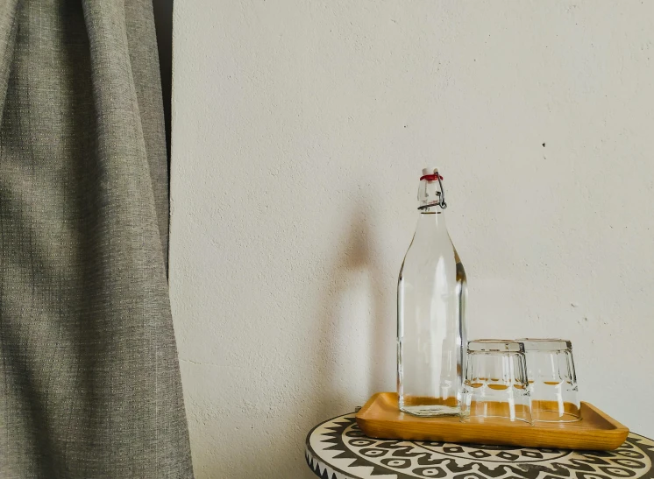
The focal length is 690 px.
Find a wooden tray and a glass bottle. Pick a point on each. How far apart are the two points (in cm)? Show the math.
Wooden tray: pixel (493, 429), depth ≈ 82.6 cm
Glass bottle: pixel (430, 312), depth ≈ 93.4 cm
Gap across the image ≈ 14.2 cm
Depth gap = 93.4 - 82.6 = 10.8 cm
Total distance = √(gap across the image² + depth gap²) = √(14.2² + 10.8²) = 17.8 cm
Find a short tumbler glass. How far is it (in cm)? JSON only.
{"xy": [495, 382], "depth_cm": 85.9}
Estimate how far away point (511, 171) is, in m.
1.018
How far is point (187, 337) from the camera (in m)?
1.143
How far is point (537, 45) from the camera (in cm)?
102.1
